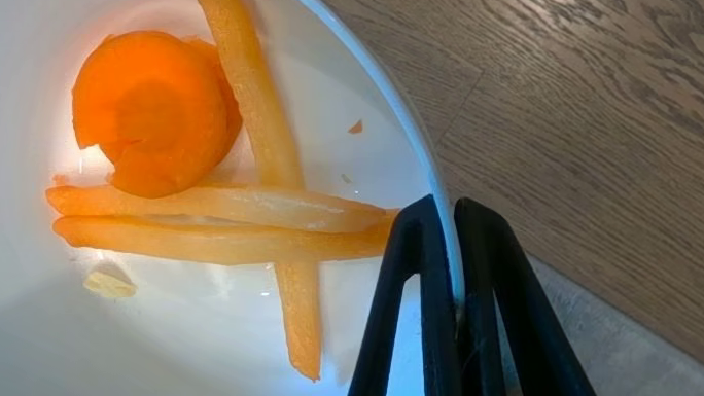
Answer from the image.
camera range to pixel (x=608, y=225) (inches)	29.0
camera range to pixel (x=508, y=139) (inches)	28.9
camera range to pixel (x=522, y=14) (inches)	27.7
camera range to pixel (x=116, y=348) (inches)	6.5
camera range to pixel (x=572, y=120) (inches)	28.3
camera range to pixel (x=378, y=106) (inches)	5.3
